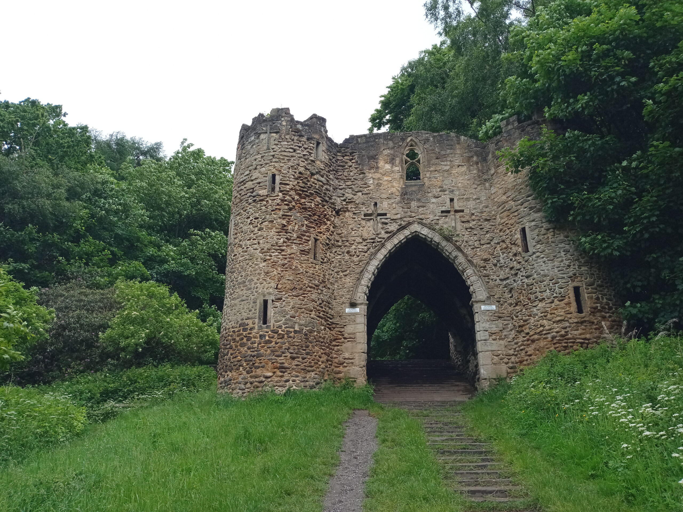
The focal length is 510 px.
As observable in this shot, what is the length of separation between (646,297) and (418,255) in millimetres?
7225

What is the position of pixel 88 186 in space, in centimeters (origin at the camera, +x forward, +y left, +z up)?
(2325, 1164, 320)

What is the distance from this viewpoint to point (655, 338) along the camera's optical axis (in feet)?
31.3

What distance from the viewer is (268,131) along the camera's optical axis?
14.6 metres

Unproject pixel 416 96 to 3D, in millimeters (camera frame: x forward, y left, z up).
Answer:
(24750, -3646, 7781)

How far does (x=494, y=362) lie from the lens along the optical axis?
1355 cm

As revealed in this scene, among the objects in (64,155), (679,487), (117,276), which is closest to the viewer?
(679,487)

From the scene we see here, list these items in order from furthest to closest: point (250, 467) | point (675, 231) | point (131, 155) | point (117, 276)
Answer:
point (131, 155), point (117, 276), point (675, 231), point (250, 467)

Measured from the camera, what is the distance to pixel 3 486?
5.90m

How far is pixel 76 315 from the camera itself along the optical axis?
16.4m

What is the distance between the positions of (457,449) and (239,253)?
7.80m

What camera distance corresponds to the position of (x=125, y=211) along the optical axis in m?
24.1

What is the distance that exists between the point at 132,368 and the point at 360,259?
25.2 feet

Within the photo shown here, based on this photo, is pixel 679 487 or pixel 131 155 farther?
pixel 131 155

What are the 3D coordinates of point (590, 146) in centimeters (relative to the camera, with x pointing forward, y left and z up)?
(1195, -587, 258)

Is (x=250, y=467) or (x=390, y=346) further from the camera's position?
(x=390, y=346)

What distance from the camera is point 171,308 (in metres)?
17.4

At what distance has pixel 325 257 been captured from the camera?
14.4 meters

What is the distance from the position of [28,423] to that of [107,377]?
5611mm

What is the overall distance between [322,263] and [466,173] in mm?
5319

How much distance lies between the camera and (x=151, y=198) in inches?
1038

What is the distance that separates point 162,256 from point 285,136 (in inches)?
440

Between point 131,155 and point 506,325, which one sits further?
point 131,155
